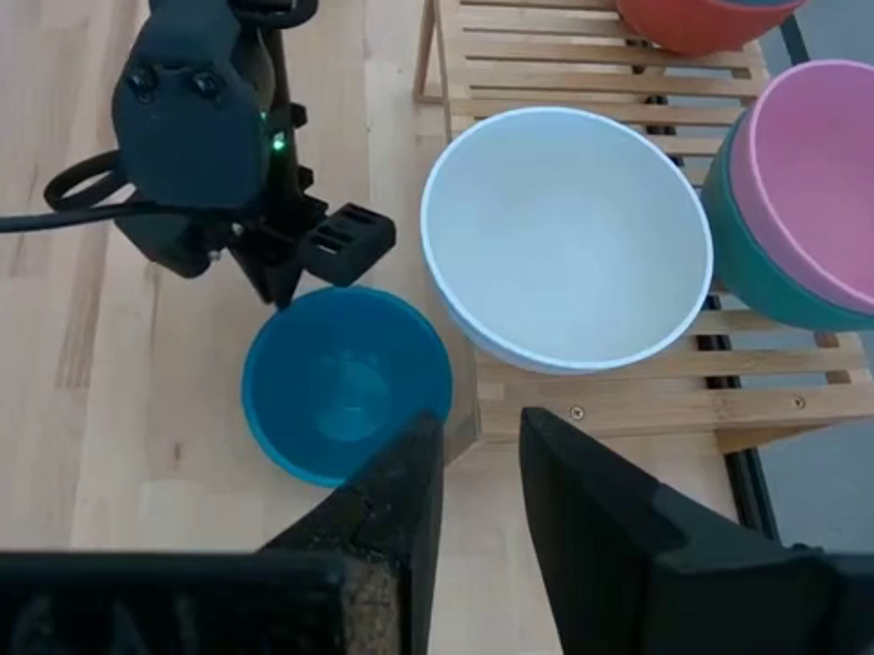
how much further forward from the fingertips to the white bowl at column 570, row 253
[a] 34 cm [b] 17 cm [c] 24 cm [d] 48 cm
c
how far r the fingers from the teal bowl at column 752, row 275
[a] 56 cm [b] 27 cm
b
wrist camera: gripper needs up or down to point at the pink bowl at column 865, row 188?
[a] up [b] down
a
Is it a move to the right to line the TCP up with the white bowl at column 570, row 253?
[a] Yes [b] No
a
Say whether the pink bowl at column 865, row 188 is left of the gripper.
[a] No [b] Yes
a
What advance is still needed to bring the fingertips level with the pink bowl at column 865, row 188?
[a] 43 cm [b] 26 cm
b
